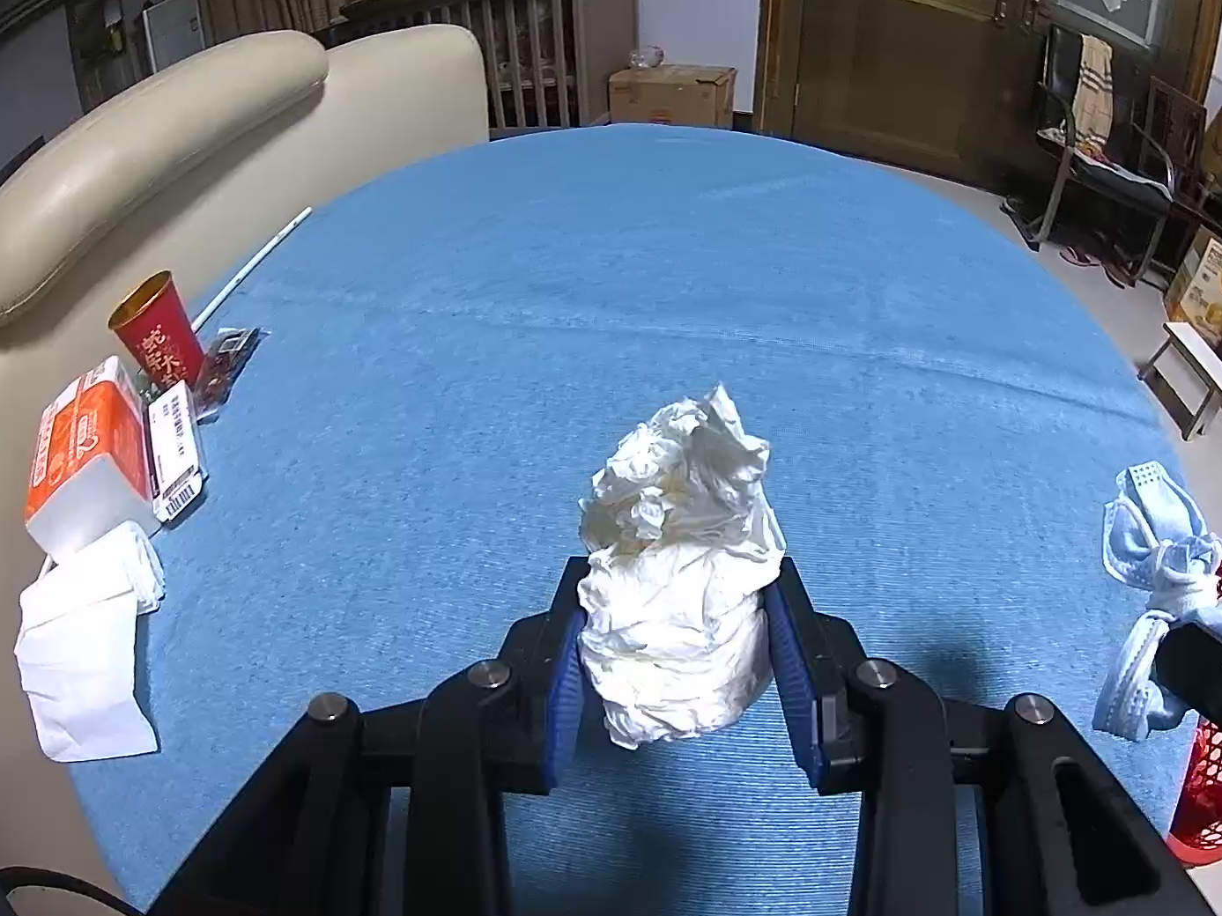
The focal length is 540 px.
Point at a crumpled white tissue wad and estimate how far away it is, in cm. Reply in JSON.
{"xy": [677, 527], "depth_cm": 10.7}
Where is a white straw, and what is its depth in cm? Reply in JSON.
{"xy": [240, 277], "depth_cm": 40.8}
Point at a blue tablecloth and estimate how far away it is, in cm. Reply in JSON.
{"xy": [588, 289], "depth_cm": 35.9}
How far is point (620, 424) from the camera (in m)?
0.277
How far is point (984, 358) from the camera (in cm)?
31.5
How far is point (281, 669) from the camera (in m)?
0.181
